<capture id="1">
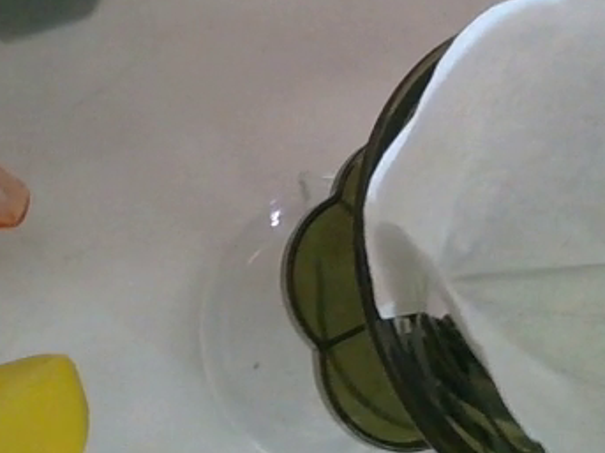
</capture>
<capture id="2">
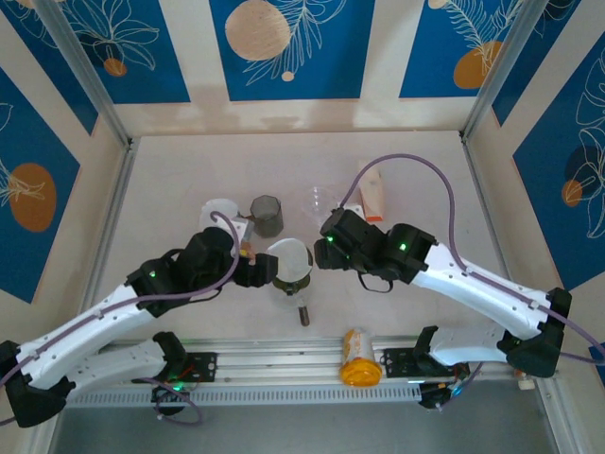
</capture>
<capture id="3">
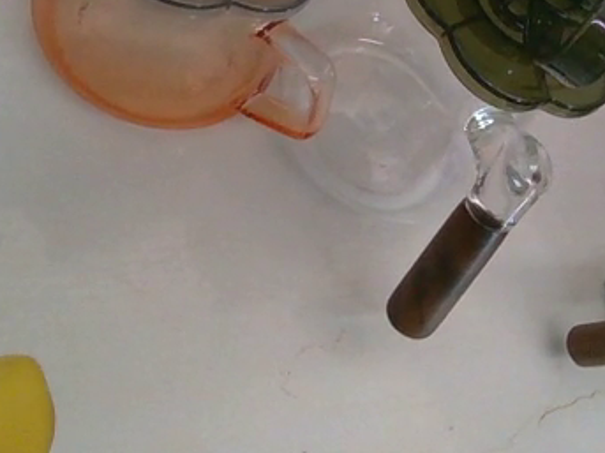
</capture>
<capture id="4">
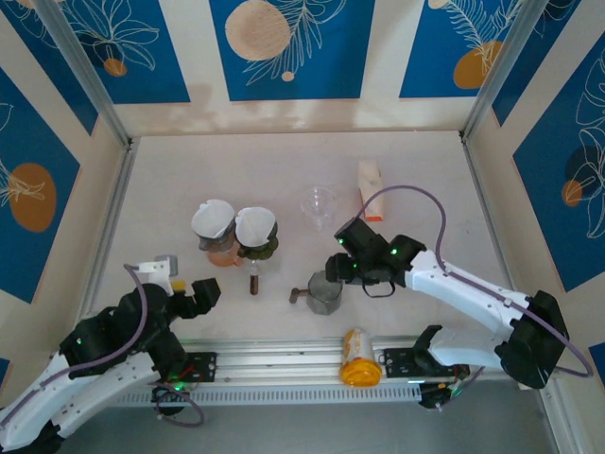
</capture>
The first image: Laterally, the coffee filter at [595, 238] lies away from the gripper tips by 0.046 metres to the right.
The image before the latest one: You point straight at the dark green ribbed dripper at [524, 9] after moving 0.043 metres to the right and 0.010 metres up.
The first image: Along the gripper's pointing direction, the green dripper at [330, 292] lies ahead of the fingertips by 0.085 metres.
